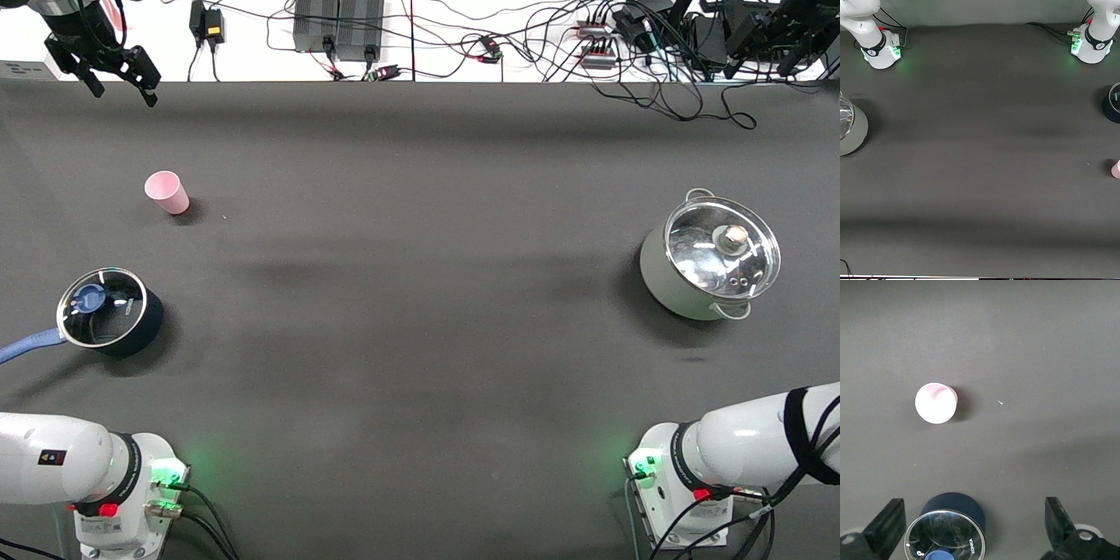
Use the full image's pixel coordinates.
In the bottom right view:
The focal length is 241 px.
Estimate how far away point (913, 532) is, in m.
0.507
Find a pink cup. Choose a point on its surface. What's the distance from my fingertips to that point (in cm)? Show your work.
Where the fingertips would meet: at (975, 513), depth: about 16.4 cm
Pink cup: at (935, 402), depth: about 46.9 cm
Ahead = object depth - fingertip depth = 46.9 - 16.4 = 30.5 cm
Right of the fingertips: about -9.7 cm
Down from the fingertips: about -10.1 cm
Total distance = sqrt(ahead^2 + right^2 + down^2) = sqrt(30.5^2 + (-9.7)^2 + (-10.1)^2) = 33.6 cm
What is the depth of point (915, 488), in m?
0.572
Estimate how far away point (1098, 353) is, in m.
0.497
